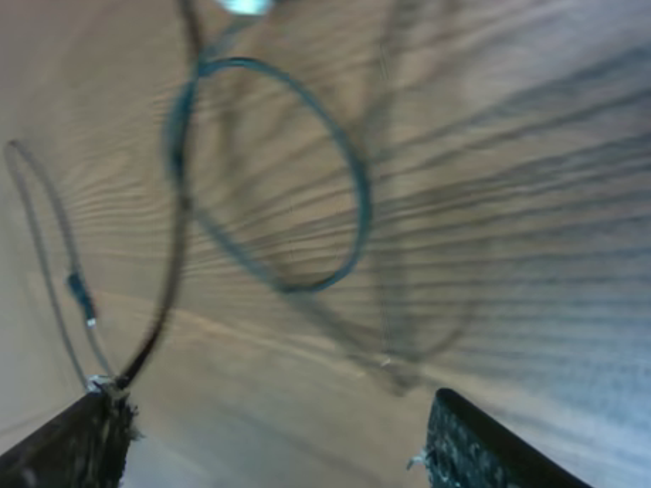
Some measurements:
Depth check: is the spot at (81,61) in front of the spot at (626,178) from the camera's point of view?
(A) No
(B) Yes
=> A
hey which is further back, the spot at (353,336) or the spot at (14,101)
(A) the spot at (353,336)
(B) the spot at (14,101)
=> B
The spot at (604,305) is how far from the camera?
(A) 15 centimetres
(B) 29 centimetres
=> A
Estimate the distance between the camera and the spot at (495,27).
(A) 14 centimetres
(B) 10 centimetres
(C) 21 centimetres
(D) 7 centimetres
=> A
